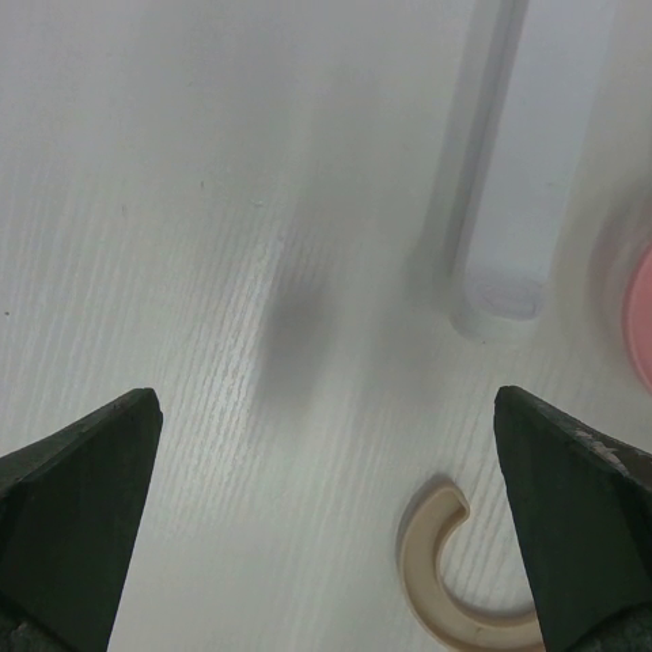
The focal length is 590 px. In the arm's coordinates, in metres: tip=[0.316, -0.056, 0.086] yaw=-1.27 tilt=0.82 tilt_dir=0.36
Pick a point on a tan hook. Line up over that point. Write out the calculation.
Tan hook: at (440, 519)
Spot straight below the gripper: (338, 365)
Offset right in the image ≈ 0.039 m
Offset up in the image ≈ -0.060 m
Image right, in the arm's axes = (cos(yaw), sin(yaw)) = (cos(-1.27), sin(-1.27)) = (0.296, -0.955)
Image up, in the arm's axes = (-sin(yaw), cos(yaw)) = (0.955, 0.296)
Move = offset right × image right + offset up × image up = 0.039 × (0.296, -0.955) + (-0.060) × (0.955, 0.296) = (-0.046, -0.055) m
Target = tip + move = (0.316, -0.056) + (-0.046, -0.055) = (0.270, -0.111) m
Length of the move = √((-0.046)² + (-0.055)²) = 0.072 m
Lined up to begin with (within 0.02 m)? 0.072 ≥ 0.02, so no
